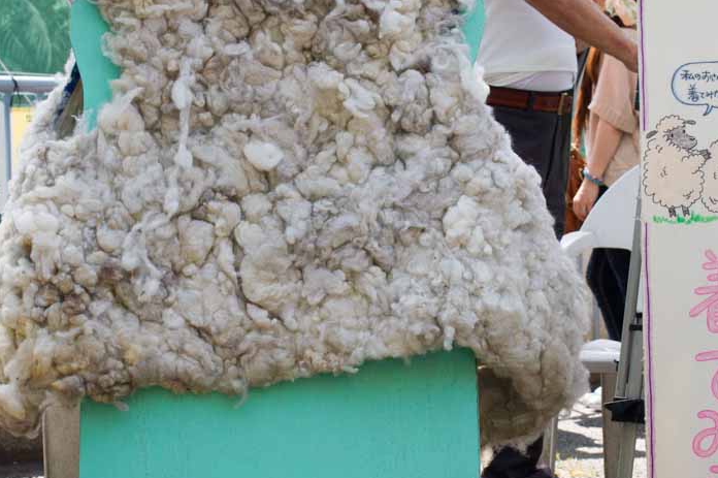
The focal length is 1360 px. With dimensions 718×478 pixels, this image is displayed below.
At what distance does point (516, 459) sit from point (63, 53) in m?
6.40

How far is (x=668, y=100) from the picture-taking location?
7.34ft

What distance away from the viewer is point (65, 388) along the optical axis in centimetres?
189

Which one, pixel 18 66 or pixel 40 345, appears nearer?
pixel 40 345

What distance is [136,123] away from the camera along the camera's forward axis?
195 cm

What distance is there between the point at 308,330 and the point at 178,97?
0.38 metres

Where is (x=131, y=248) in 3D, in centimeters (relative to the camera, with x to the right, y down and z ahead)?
(-31, 1, 190)

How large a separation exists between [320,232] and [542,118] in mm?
1817

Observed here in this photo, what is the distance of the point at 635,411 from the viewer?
7.68 feet

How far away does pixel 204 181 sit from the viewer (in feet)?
6.33

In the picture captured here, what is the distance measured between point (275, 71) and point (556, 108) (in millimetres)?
1806

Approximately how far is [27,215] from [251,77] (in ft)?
1.21

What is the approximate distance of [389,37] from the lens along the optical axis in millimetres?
1995

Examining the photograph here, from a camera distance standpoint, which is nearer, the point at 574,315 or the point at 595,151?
the point at 574,315

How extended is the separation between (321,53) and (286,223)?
262mm

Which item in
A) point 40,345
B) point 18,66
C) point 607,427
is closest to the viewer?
point 40,345

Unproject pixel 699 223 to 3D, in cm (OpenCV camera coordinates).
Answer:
(56, -3, 223)

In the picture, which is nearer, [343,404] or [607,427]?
[343,404]

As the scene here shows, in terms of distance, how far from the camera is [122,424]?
76.6 inches

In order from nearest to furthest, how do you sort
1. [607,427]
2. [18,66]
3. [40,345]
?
[40,345] < [607,427] < [18,66]

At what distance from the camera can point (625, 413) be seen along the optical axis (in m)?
2.36

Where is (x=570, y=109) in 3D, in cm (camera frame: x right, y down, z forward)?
(59, -36, 377)

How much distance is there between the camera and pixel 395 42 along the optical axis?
200cm
